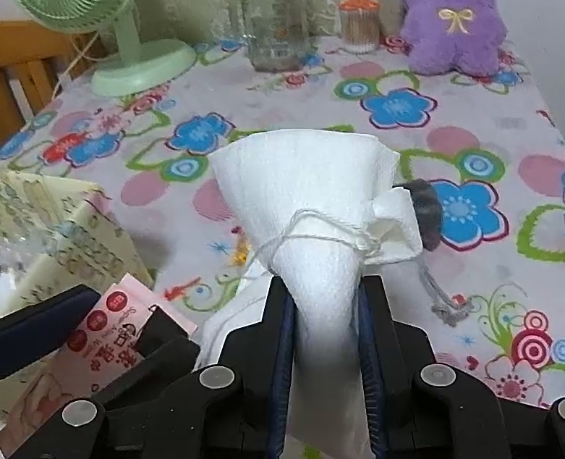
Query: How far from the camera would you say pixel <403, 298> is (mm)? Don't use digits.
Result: Two hundred eighty-nine millimetres.
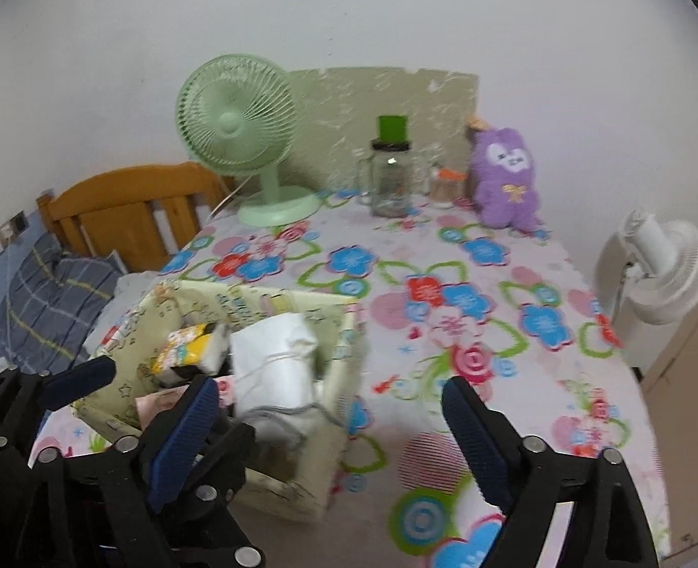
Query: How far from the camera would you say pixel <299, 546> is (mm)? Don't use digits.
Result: One hundred sixty-five millimetres.
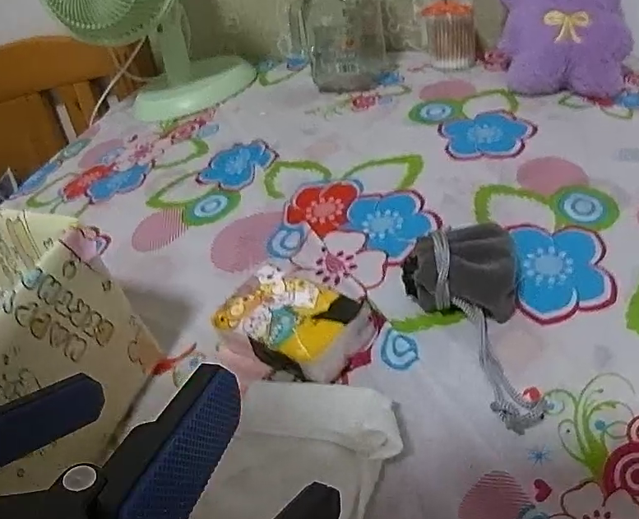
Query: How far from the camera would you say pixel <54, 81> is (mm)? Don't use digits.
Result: Eight hundred eighteen millimetres.
